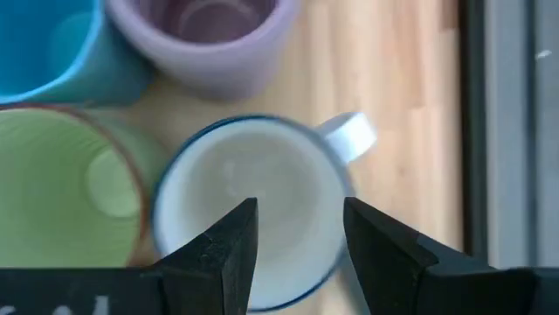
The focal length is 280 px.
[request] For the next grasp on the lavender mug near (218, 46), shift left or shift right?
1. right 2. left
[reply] 2. left
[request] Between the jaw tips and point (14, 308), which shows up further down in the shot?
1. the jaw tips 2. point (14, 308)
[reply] 2. point (14, 308)
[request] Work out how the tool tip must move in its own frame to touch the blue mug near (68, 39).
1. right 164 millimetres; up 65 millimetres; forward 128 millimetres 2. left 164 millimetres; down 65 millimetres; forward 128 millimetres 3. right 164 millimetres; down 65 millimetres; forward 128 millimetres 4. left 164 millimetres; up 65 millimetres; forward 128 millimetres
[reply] 4. left 164 millimetres; up 65 millimetres; forward 128 millimetres
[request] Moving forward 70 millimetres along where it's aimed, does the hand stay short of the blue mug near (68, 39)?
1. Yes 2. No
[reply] 1. Yes
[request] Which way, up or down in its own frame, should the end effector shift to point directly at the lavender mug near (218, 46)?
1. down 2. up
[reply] 2. up
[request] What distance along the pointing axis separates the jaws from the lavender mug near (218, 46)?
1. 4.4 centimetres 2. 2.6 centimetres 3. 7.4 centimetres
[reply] 1. 4.4 centimetres
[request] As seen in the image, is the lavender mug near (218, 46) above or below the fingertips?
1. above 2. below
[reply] 1. above
